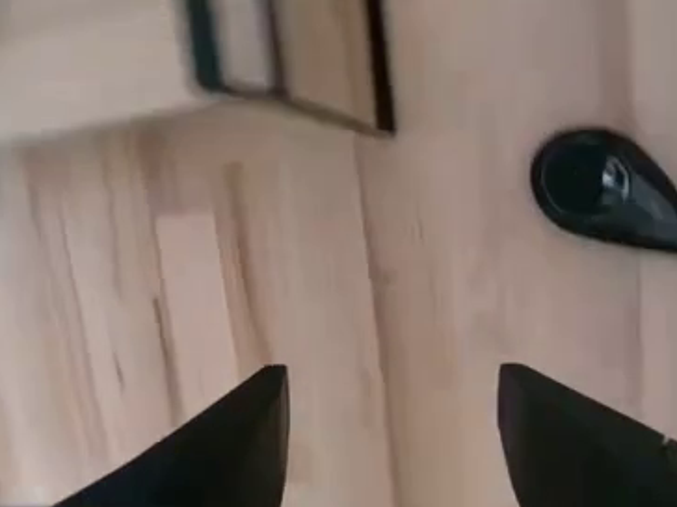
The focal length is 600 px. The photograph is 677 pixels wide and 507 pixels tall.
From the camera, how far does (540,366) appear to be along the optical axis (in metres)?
0.318

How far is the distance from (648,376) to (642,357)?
0.010 meters

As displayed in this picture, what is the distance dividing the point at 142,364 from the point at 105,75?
0.243 metres

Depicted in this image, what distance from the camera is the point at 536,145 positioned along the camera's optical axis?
0.306 m

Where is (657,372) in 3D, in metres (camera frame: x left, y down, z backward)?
(-0.163, 0.061, -0.301)

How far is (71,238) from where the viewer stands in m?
0.402

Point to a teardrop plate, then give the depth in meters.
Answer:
(618, 195), 0.284 meters

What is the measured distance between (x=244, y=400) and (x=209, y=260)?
29.3 cm

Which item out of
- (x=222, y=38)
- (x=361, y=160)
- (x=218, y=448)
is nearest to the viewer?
(x=218, y=448)

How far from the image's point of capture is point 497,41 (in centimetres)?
30.6

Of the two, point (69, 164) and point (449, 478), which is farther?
point (69, 164)

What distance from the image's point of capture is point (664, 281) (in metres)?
0.295

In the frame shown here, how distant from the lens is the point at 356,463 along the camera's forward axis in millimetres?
358

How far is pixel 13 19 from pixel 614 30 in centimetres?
25.6

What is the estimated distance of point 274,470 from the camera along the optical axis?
3.52 inches

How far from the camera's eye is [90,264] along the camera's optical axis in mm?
401

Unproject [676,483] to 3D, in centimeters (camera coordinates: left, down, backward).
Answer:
(-3.6, 2.5, -6.2)

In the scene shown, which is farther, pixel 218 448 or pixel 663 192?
pixel 663 192
